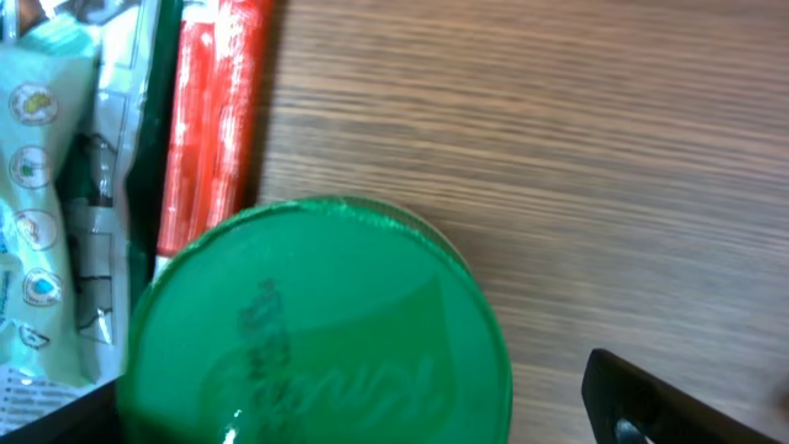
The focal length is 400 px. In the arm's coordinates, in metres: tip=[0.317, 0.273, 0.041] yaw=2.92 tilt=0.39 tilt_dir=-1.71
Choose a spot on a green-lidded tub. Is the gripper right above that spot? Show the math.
Green-lidded tub: pixel (316, 338)
Where the gripper would land: (389, 368)
Gap right in the image ~ -0.011 m
Gap up in the image ~ 0.017 m
Image right, in the arm's axes = (cos(yaw), sin(yaw)) = (cos(2.92), sin(2.92)) = (-0.976, 0.220)
Image up, in the arm's axes = (-sin(yaw), cos(yaw)) = (-0.220, -0.976)
Move = gap right * image right + gap up * image up = -0.011 * (-0.976, 0.220) + 0.017 * (-0.220, -0.976) = (0.007, -0.019) m
Goal = tip + move = (0.317, 0.273) + (0.007, -0.019) = (0.324, 0.254) m
Distance to move = sqrt(0.007**2 + (-0.019)**2) = 0.02025 m
Lined up (within 0.02 m)? 0.02025 >= 0.02, so no
